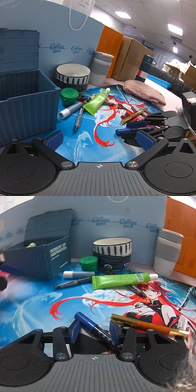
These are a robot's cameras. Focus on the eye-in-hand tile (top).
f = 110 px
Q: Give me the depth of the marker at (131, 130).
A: 9.8 inches
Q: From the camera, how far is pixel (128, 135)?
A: 9.6 inches
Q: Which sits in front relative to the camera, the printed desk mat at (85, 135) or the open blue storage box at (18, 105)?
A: the open blue storage box
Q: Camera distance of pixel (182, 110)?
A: 8.8 inches
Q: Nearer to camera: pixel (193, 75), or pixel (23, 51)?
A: pixel (23, 51)
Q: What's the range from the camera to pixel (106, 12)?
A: 161.9 inches
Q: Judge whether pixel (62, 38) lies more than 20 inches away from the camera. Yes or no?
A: no
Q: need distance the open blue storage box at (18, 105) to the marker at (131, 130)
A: 9.3 inches
